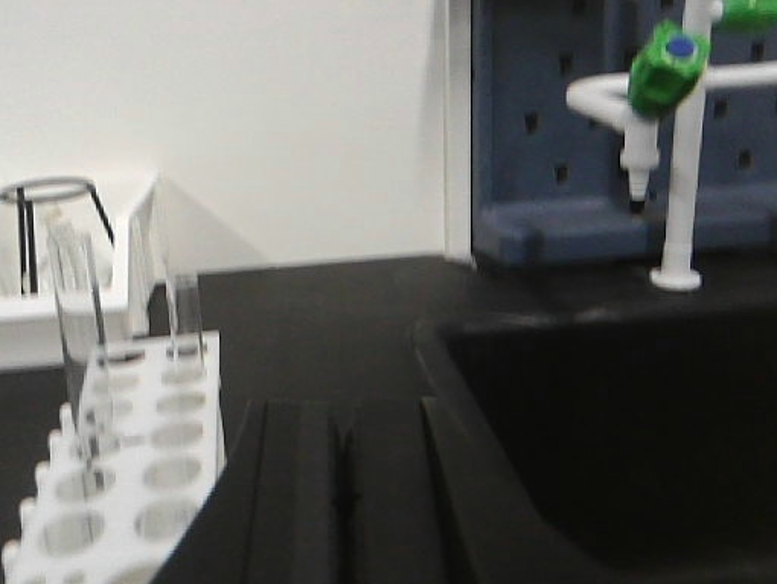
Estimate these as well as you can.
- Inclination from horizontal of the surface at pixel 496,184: 88 degrees
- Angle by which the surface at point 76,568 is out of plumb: 89 degrees
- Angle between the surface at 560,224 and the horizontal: 6 degrees
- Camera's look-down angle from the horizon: 21 degrees
